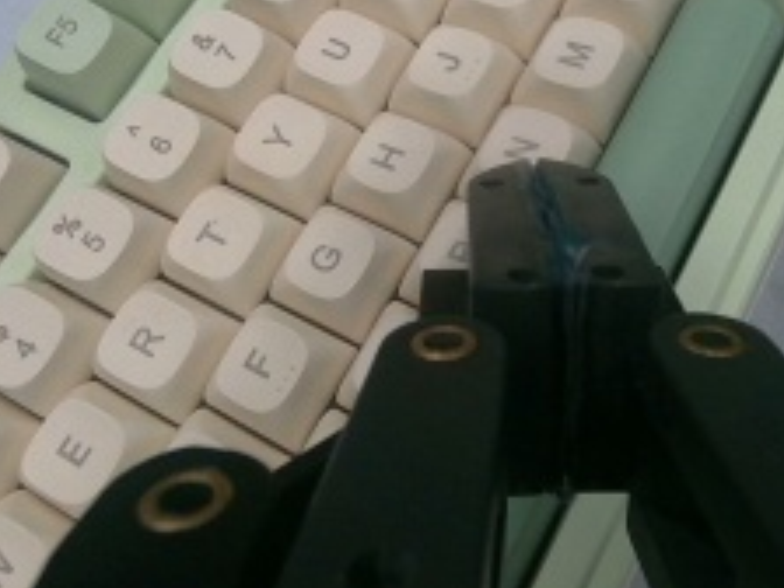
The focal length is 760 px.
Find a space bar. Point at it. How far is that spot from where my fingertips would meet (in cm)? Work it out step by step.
Where the fingertips would meet: pixel (527, 244), depth: about 10.8 cm
Space bar: pixel (670, 148), depth: about 11.5 cm
Forward = object depth - fingertip depth = 11.5 - 10.8 = 0.7 cm
Right of the fingertips: about 2.2 cm
Down from the fingertips: about -1.5 cm
Total distance = sqrt(forward^2 + right^2 + down^2) = sqrt(0.7^2 + 2.2^2 + (-1.5)^2) = 2.8 cm
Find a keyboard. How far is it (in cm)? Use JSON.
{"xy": [341, 29], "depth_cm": 13.0}
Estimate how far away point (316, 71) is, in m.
0.13
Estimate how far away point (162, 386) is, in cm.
11.3
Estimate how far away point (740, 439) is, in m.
0.07
